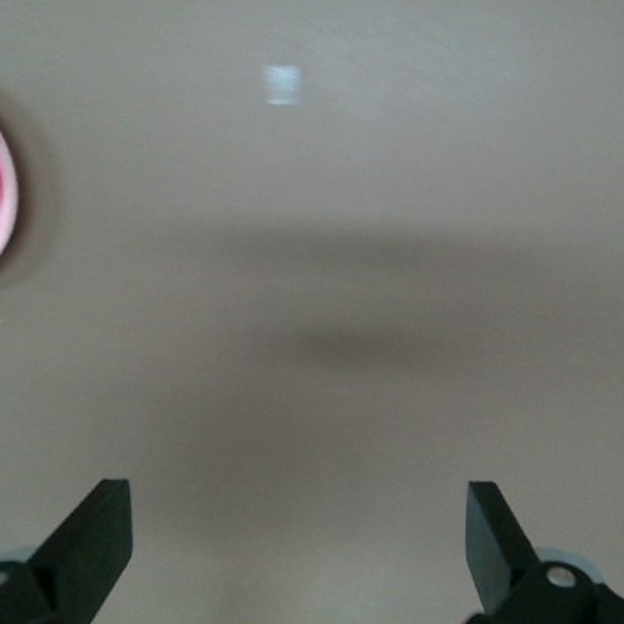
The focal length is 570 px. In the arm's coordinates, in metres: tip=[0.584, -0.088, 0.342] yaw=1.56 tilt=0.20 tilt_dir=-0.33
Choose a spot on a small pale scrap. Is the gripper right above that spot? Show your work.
Small pale scrap: at (281, 80)
Spot straight below the gripper: (348, 241)
Error right in the image ≈ -0.053 m
Error up in the image ≈ 0.135 m
Image right, in the arm's axes = (cos(yaw), sin(yaw)) = (cos(1.56), sin(1.56)) = (0.011, 1.000)
Image up, in the arm's axes = (-sin(yaw), cos(yaw)) = (-1.000, 0.011)
Move = error right · image right + error up · image up = -0.053 · (0.011, 1.000) + 0.135 · (-1.000, 0.011) = (-0.136, -0.052) m
Target = tip + move = (0.584, -0.088) + (-0.136, -0.052) = (0.448, -0.140) m
Length of the move = √((-0.136)² + (-0.052)²) = 0.146 m
Lined up (within 0.02 m)? 0.146 ≥ 0.02, so no
